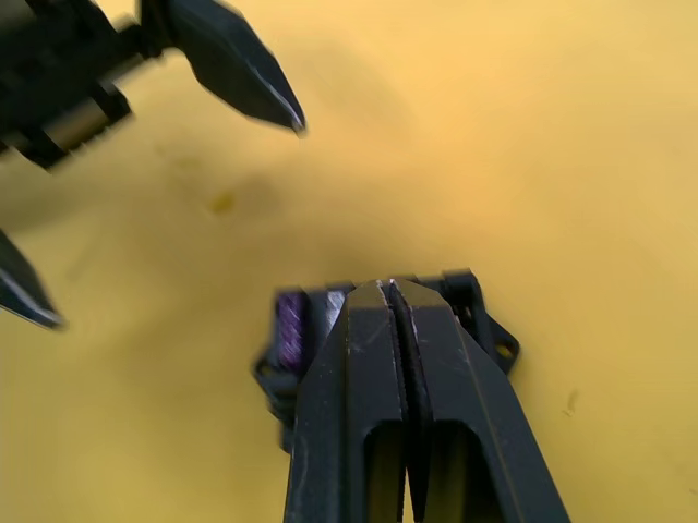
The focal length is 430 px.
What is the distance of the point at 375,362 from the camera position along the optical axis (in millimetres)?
64

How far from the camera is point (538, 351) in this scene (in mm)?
127

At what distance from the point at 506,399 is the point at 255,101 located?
109mm

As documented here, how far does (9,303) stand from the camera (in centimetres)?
10.2

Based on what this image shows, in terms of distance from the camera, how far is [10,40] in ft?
0.374

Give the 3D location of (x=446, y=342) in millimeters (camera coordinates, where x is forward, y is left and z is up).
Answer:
(68, -15, -13)

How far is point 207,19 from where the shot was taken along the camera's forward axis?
0.401ft

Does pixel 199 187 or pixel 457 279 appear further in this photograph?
pixel 199 187

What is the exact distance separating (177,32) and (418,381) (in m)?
0.129

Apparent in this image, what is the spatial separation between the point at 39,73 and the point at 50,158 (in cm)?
2.6

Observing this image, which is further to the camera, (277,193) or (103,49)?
(277,193)

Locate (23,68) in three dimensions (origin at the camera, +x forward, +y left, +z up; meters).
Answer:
(0.119, 0.093, 0.054)

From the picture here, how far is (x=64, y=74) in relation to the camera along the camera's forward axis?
0.413ft

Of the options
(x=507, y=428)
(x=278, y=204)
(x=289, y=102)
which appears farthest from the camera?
(x=278, y=204)

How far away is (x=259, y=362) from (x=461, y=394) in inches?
3.28

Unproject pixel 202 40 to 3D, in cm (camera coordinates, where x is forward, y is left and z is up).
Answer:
(12.6, 4.5, 6.6)

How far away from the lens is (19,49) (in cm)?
11.6

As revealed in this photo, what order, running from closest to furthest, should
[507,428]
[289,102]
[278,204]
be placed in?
[507,428], [289,102], [278,204]

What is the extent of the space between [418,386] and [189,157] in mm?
164

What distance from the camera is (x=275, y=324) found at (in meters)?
0.122

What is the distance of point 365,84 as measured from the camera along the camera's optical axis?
0.201 meters

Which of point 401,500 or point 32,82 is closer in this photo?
point 401,500

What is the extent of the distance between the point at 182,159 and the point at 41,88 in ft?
0.220
